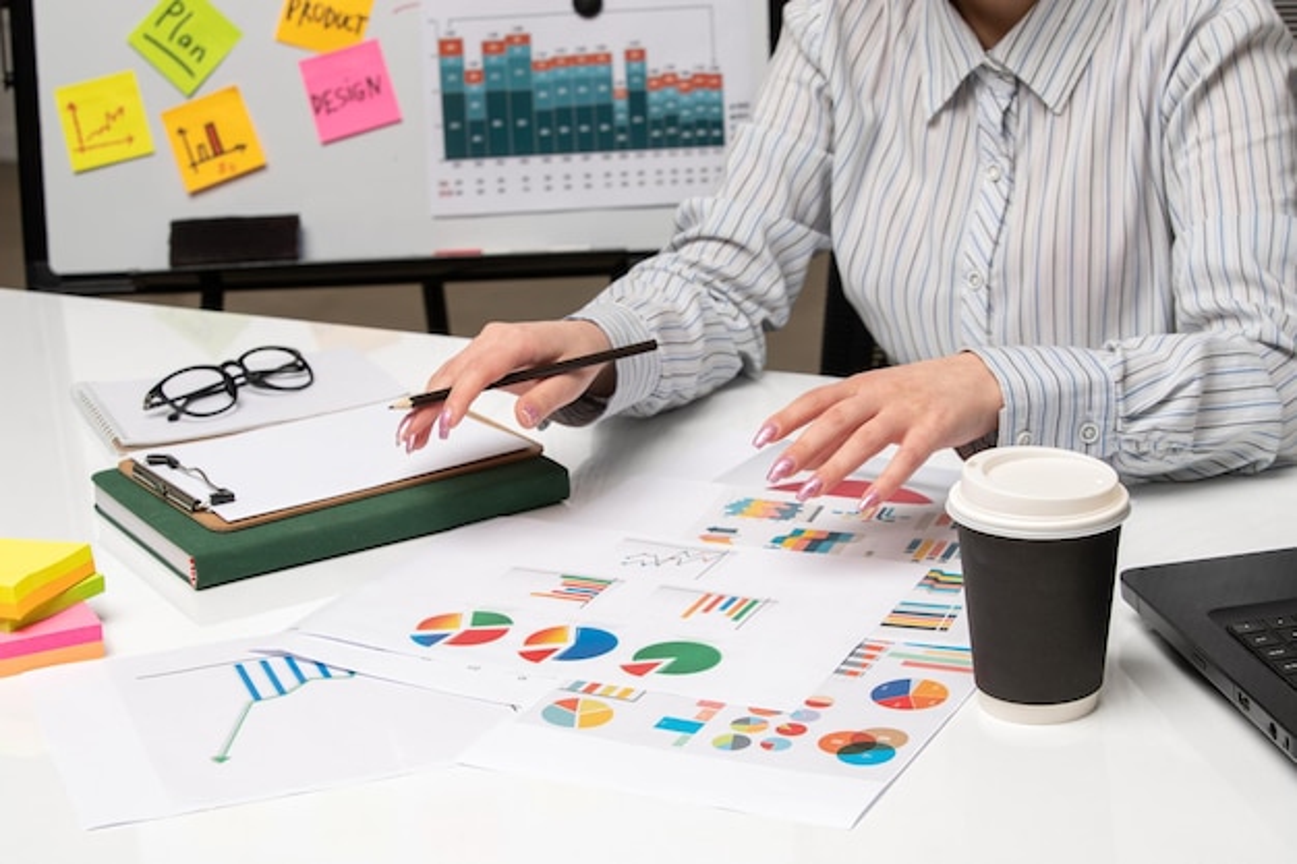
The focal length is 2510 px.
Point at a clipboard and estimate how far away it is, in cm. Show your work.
Location: (355, 494)
Edge pixels: (123, 473), (541, 452)
Span in the image = √((541 − 123)² + (473 − 452)²) = 419 px
Actual span ≈ 21.3 cm
Depth = focal length × actual span ÷ span in the image = 2510 × 21.3 ÷ 419 = 127.6 cm
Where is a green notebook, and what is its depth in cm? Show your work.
Location: (324, 523)
Edge pixels: (112, 523), (568, 490)
Span in the image = √((568 − 112)² + (523 − 490)²) = 457 px
Actual span ≈ 22.9 cm
Depth = focal length × actual span ÷ span in the image = 2510 × 22.9 ÷ 457 = 125.8 cm
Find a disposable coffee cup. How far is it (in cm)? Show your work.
Location: (1039, 577)
Edge pixels: (1036, 448), (1041, 722)
Span in the image = √((1041 − 1036)² + (722 − 448)²) = 274 px
Actual span ≈ 11.2 cm
Depth = focal length × actual span ÷ span in the image = 2510 × 11.2 ÷ 274 = 102.6 cm
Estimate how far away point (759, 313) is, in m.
1.57
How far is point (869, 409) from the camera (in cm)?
125.0
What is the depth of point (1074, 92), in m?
1.50
